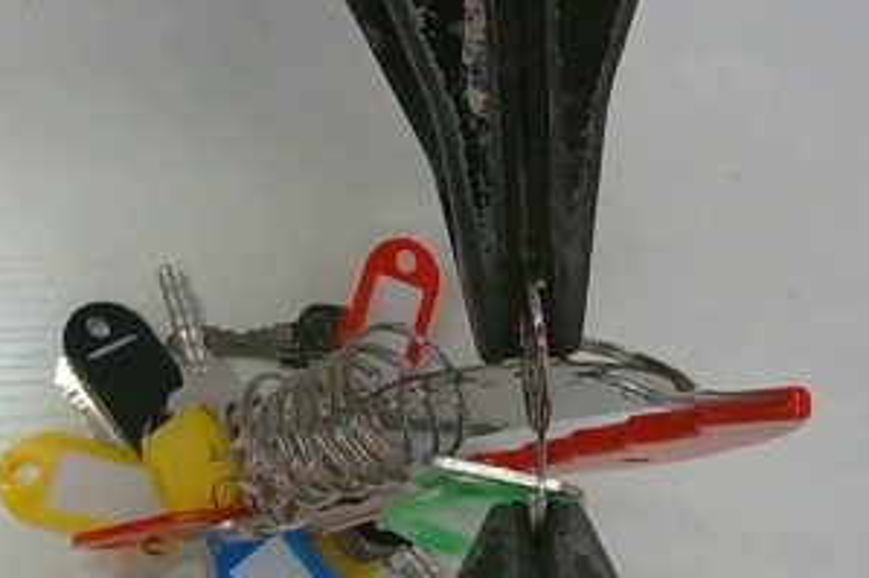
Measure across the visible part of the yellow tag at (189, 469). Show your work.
Physical size ≈ 2.1 cm
Edge pixels: (177, 416), (199, 510)
Size in the image = √((199 − 177)² + (510 − 416)²) = 97 px
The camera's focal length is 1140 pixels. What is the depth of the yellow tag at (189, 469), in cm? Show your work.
Distance = focal length × physical size ÷ size in the image = 1140 × 2.1 ÷ 97 = 24.7 cm
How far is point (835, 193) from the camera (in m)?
0.384
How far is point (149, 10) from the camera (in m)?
0.303
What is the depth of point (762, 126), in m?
0.378
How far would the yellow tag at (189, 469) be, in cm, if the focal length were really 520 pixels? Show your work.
Distance = focal length × physical size ÷ size in the image = 520 × 2.1 ÷ 97 = 11.3 cm
